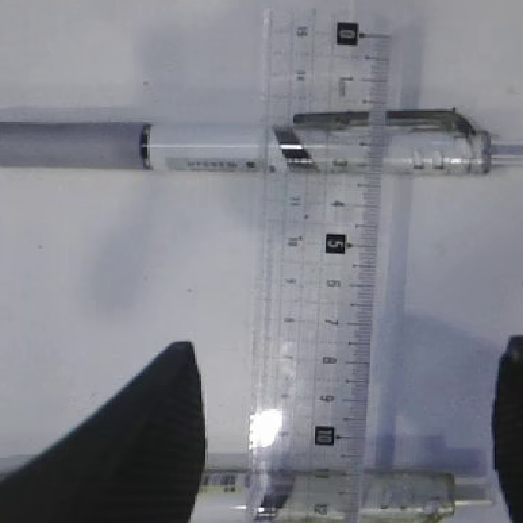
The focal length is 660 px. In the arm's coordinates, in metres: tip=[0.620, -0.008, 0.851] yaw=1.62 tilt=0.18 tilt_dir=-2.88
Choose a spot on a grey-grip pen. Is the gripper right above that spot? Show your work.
Grey-grip pen: at (212, 145)
Where the gripper would land: (348, 273)
Gap right in the picture ≈ -0.033 m
Gap up in the picture ≈ 0.032 m
Picture right, in the arm's axes = (cos(yaw), sin(yaw)) = (cos(1.62), sin(1.62)) = (-0.049, 0.999)
Picture up, in the arm's axes = (-sin(yaw), cos(yaw)) = (-0.999, -0.049)
Move = gap right × picture right + gap up × picture up = -0.033 × (-0.049, 0.999) + 0.032 × (-0.999, -0.049) = (-0.030, -0.035) m
New position = tip + move = (0.620, -0.008) + (-0.030, -0.035) = (0.590, -0.043) m
Distance to move = √((-0.030)² + (-0.035)²) = 0.046 m
Lined up (within 0.02 m)? 0.046 ≥ 0.02, so no
